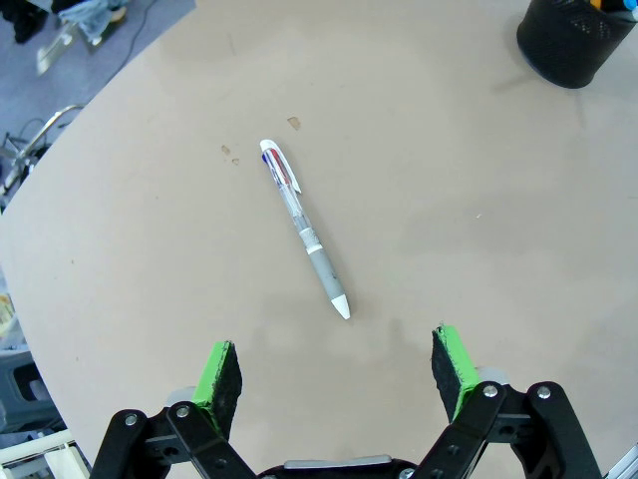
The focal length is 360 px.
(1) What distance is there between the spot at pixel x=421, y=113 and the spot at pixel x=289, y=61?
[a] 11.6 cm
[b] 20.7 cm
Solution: [a]
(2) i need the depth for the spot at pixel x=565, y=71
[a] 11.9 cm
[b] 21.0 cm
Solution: [b]
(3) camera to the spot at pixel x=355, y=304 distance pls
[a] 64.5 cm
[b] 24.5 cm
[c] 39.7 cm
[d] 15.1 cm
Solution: [b]
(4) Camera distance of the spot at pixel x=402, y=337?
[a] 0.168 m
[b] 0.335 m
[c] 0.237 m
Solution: [c]
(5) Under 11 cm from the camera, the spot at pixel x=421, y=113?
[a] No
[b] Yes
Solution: [a]
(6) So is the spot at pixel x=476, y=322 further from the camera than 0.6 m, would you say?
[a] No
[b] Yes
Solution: [a]
